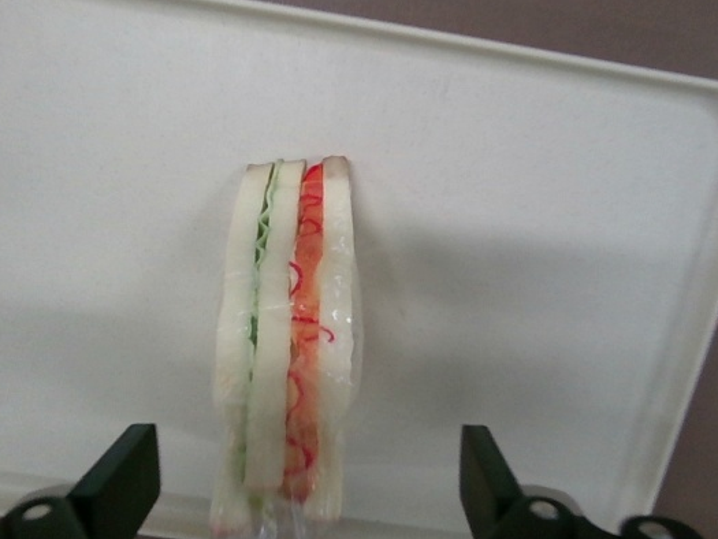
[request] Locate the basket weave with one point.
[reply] I can't see the basket weave here.
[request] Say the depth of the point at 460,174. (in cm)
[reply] Approximately 24.2 centimetres
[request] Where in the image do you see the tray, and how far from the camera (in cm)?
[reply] 554,231, 24.9 centimetres
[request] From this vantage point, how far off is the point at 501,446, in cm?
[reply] Approximately 27.7 centimetres
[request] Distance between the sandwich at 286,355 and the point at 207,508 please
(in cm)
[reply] Approximately 15.4 centimetres
